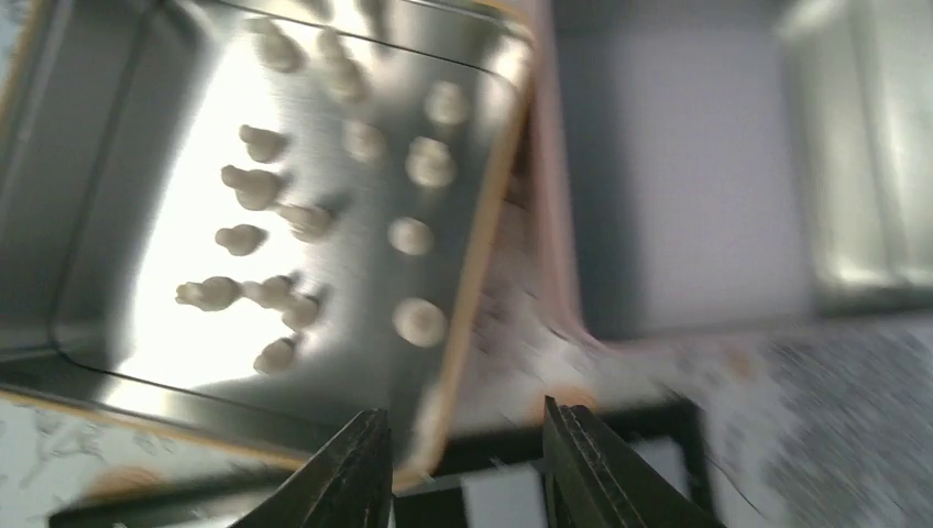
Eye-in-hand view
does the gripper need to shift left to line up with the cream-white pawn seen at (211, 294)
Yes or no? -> yes
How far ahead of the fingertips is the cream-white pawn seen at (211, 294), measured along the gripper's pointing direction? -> 10.3 cm
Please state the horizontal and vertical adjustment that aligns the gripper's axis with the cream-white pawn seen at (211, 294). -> left: 11.5 cm, down: 2.5 cm
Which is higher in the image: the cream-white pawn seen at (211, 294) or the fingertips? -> the cream-white pawn seen at (211, 294)
